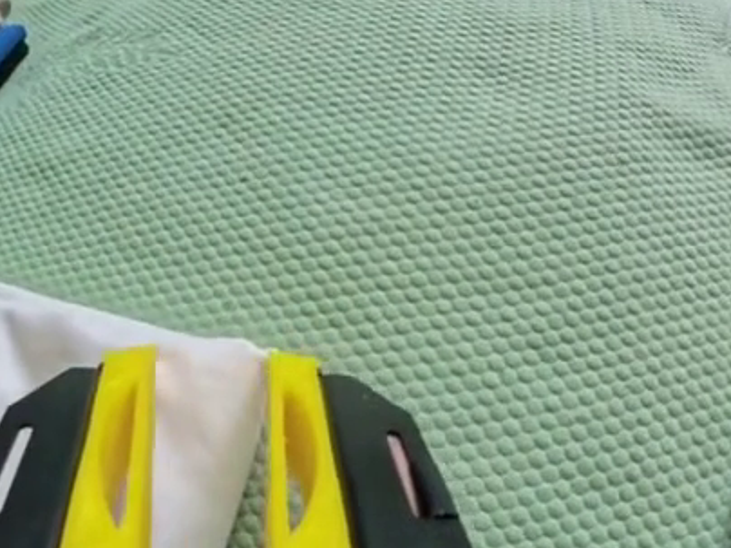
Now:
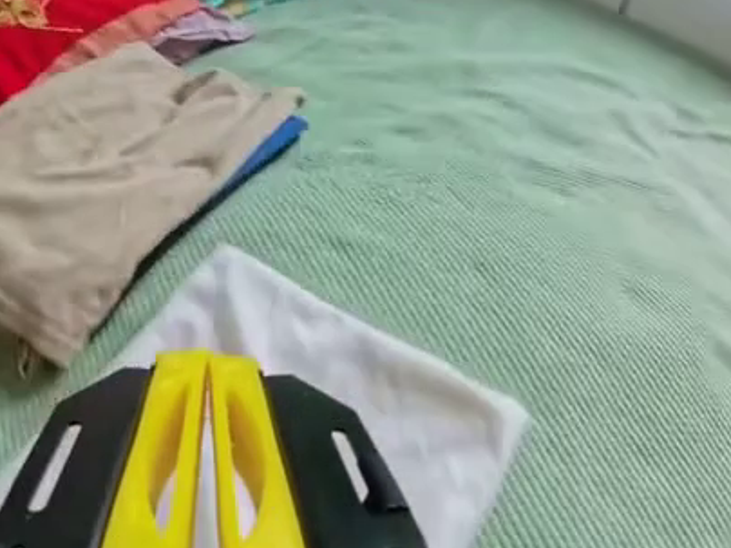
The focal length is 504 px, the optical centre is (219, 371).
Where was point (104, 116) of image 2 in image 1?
out of view
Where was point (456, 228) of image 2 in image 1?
[195, 78]
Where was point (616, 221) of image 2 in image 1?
out of view
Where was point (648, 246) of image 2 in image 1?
[513, 0]
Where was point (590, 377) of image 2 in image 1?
[419, 233]
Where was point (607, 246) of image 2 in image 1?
[440, 19]
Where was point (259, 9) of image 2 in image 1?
out of view
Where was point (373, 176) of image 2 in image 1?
[96, 55]
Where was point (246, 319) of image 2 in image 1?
out of view
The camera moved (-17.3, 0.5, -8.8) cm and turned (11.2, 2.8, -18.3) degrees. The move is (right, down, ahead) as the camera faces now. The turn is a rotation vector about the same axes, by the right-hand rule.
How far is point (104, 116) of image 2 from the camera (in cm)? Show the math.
Match in image 1: out of view, so can't triangulate
Depth ≈ 41.9 cm
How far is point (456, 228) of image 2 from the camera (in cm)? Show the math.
Match in image 1: (195, 78)
Lens distortion: too large to triangulate
Depth ≈ 37.0 cm
